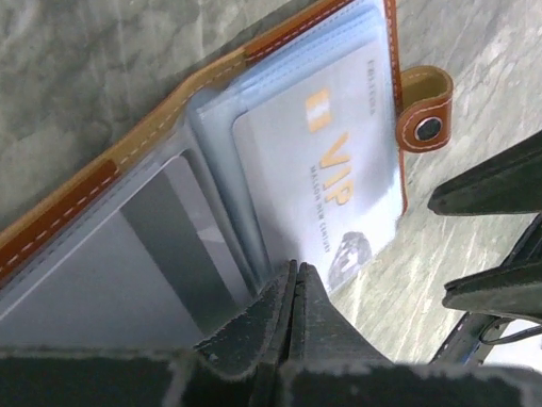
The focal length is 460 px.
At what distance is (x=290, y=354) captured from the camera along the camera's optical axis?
0.081 metres

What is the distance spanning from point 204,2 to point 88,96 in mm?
33

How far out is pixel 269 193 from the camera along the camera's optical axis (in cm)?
13.0

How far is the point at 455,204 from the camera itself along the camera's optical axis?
15.6 centimetres

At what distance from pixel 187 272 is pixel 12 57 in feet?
0.192

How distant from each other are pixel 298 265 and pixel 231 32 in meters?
0.069

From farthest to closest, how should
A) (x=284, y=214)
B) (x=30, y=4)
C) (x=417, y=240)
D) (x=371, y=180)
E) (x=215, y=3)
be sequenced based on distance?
(x=417, y=240) → (x=371, y=180) → (x=284, y=214) → (x=215, y=3) → (x=30, y=4)

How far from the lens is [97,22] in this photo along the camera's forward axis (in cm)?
9.3

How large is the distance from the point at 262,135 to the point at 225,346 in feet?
0.189

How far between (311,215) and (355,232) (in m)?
0.028

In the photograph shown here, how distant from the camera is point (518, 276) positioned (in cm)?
12.4

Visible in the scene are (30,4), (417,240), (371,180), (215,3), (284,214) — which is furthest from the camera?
(417,240)

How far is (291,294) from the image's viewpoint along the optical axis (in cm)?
11.3

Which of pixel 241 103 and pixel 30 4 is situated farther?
pixel 241 103

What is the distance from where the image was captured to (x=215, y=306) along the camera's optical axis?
0.128 meters

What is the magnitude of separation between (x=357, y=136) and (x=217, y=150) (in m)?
0.051

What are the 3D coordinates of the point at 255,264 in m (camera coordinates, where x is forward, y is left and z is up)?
(0.137, 0.004, -0.018)

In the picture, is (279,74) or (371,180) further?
(371,180)

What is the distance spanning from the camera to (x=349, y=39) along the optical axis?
0.414 feet

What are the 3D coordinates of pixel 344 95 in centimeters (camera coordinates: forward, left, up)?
(13.2, -2.1, 3.1)

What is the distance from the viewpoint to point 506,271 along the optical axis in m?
0.127

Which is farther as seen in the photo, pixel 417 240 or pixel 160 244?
pixel 417 240

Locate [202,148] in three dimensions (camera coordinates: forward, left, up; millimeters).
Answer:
(112, 16, 13)
